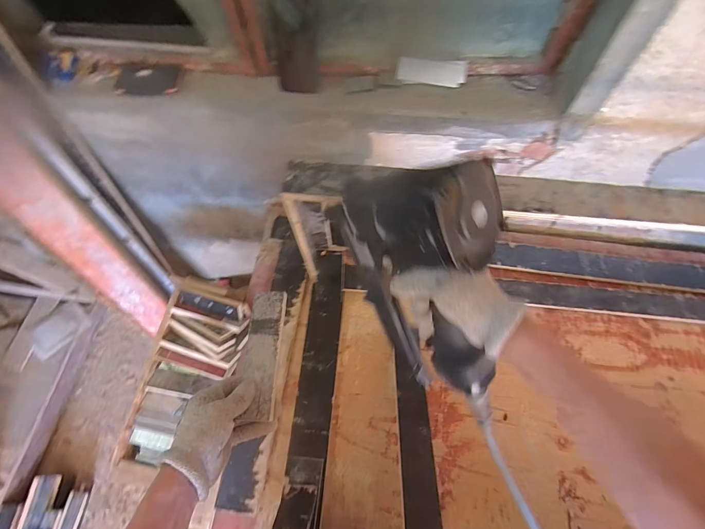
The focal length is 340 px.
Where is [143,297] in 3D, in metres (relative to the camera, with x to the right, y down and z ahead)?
(-0.678, 0.106, 1.099)

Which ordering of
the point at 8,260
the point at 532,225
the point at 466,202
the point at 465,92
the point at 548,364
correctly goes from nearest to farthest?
the point at 466,202 < the point at 548,364 < the point at 465,92 < the point at 532,225 < the point at 8,260

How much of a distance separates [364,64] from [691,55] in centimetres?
49.7

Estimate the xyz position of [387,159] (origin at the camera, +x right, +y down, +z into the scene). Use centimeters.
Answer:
(7.5, -22.4, 72.5)

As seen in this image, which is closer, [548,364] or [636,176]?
[548,364]

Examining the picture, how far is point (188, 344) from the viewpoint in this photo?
781 mm

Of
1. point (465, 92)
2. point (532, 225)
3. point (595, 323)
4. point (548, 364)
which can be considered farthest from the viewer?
point (532, 225)

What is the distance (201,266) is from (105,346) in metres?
0.577

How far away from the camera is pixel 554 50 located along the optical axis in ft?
2.006

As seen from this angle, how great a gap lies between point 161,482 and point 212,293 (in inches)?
19.61

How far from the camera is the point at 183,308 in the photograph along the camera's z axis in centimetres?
81.8

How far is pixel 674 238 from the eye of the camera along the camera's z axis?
35.26 inches

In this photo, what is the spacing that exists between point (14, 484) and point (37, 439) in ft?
0.454

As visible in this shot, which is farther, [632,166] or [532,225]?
[532,225]

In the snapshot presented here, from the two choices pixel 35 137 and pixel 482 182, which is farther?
pixel 35 137

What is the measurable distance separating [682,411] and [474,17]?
89.3 cm

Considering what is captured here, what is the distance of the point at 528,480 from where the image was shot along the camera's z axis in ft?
2.272

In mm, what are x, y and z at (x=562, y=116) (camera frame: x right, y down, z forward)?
(370, -261, 599)

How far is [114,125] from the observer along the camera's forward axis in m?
0.747

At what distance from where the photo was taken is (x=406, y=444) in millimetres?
617

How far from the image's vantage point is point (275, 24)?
1.989ft

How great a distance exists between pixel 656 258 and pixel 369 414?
0.802m

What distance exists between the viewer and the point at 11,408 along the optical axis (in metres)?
1.230
